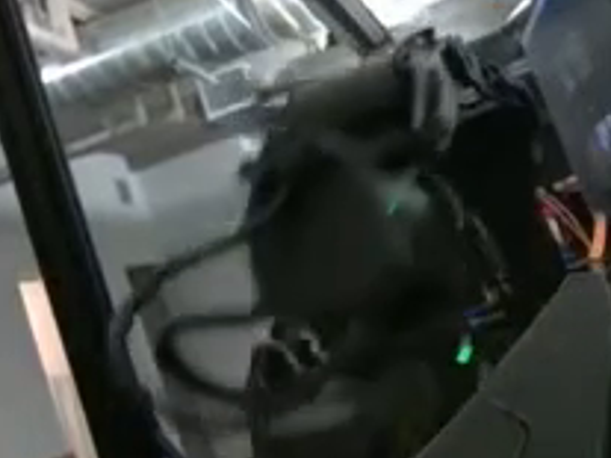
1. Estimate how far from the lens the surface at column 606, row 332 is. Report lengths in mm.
85
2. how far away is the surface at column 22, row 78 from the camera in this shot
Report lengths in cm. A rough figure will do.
83
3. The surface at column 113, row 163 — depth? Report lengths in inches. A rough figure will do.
200
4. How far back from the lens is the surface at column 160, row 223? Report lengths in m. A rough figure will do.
5.05
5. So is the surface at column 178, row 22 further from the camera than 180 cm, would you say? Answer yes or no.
Yes
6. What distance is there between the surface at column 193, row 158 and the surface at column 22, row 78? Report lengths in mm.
4252
